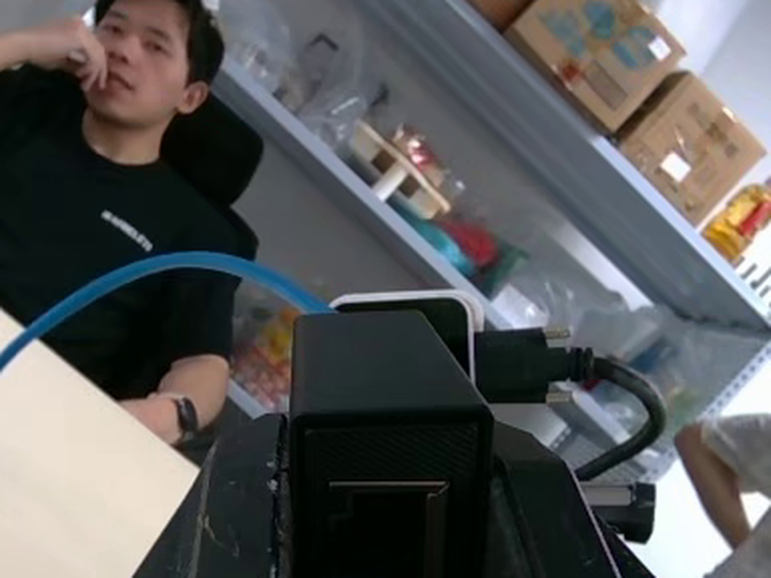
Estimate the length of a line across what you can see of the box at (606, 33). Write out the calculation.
Actual size ≈ 19.3 cm
Edges: (559, 82), (639, 0)
Size in the image = √((639 − 559)² + (82 − 0)²) = 115 px
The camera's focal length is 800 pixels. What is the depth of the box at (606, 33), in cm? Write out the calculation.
Depth = focal length × actual size / size in the image = 800 × 19.3 / 115 = 134.3 cm
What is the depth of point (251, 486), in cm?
7.6
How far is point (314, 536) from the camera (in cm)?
8.1
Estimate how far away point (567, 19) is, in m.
1.38
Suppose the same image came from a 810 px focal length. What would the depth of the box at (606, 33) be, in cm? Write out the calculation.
Depth = focal length × actual size / size in the image = 810 × 19.3 / 115 = 135.9 cm
